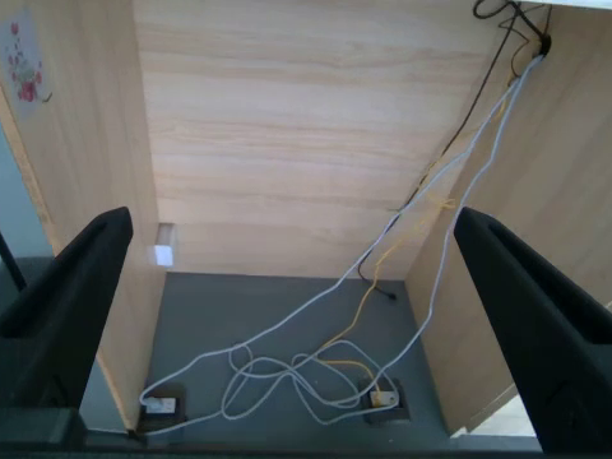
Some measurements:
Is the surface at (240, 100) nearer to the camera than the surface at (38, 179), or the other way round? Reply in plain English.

The surface at (38, 179) and the surface at (240, 100) differ in depth, and the closer of them is the surface at (38, 179).

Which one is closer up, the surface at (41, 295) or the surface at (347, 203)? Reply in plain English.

Of the surface at (41, 295) and the surface at (347, 203), the camera is closer to the surface at (41, 295).

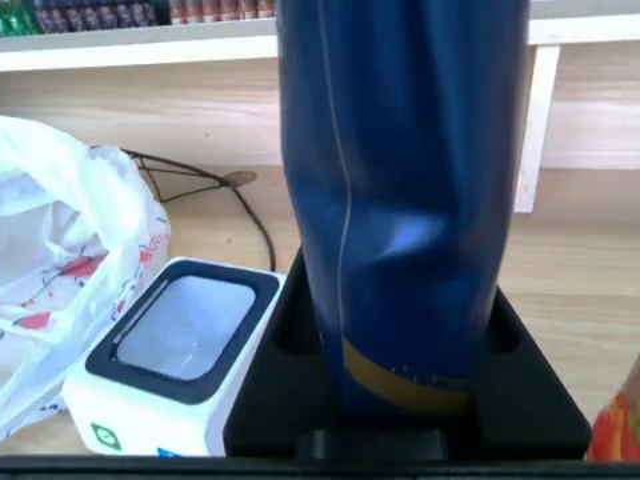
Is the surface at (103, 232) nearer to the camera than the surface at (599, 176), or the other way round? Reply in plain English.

The surface at (599, 176) and the surface at (103, 232) differ in depth, and the closer of them is the surface at (103, 232).

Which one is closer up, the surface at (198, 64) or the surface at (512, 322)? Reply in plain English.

Of the surface at (198, 64) and the surface at (512, 322), the camera is closer to the surface at (512, 322).

